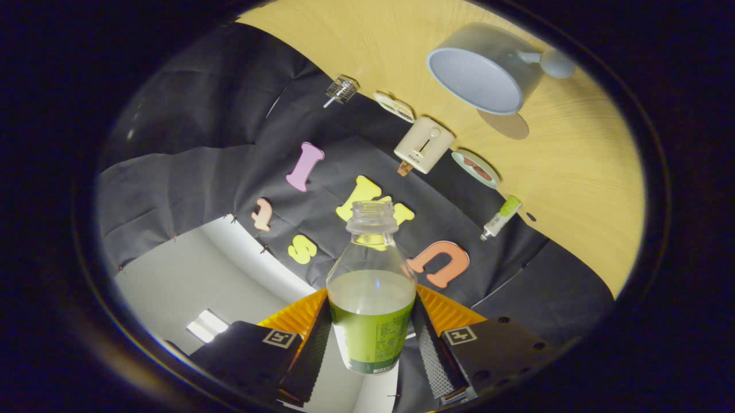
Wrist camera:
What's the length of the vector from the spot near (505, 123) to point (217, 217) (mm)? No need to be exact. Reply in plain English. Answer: About 1712 mm apart.
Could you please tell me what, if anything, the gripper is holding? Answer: The gripper is holding a clear, uncapped bottle with a green label.
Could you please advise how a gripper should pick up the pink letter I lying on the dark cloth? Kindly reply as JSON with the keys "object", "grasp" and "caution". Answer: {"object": "pink letter I", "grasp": "close the fingers across the narrow middle of the letter", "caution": "it lies flat, so approach from above and avoid snagging the cloth"}
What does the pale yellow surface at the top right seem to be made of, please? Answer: It seems to be made of wood, or something with a wood-grain finish.
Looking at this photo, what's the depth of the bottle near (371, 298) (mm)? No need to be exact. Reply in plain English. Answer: The bottle near (371, 298) sits about 93 mm away.
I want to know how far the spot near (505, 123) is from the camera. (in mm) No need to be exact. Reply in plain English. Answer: That's 246 mm.
